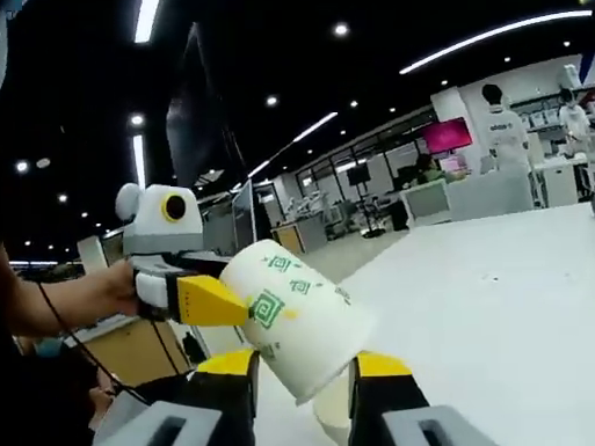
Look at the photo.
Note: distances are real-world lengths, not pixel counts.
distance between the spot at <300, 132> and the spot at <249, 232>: 466.5 centimeters
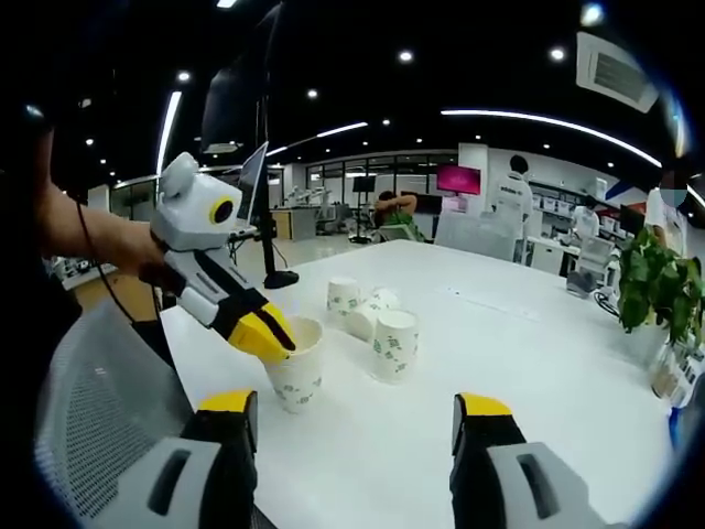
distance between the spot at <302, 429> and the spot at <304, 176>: 608.4 centimeters
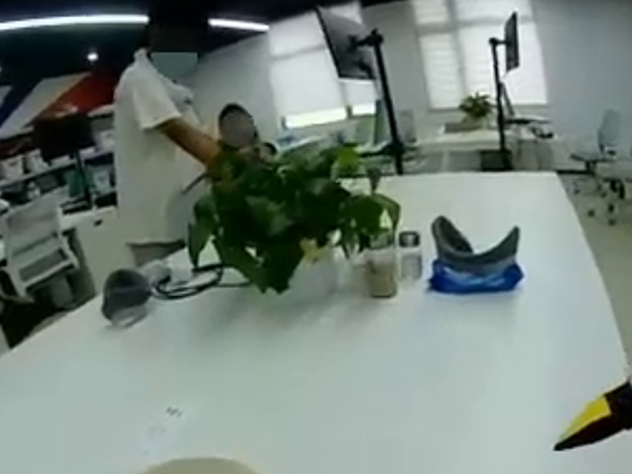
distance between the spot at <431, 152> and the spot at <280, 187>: 304.1 centimeters
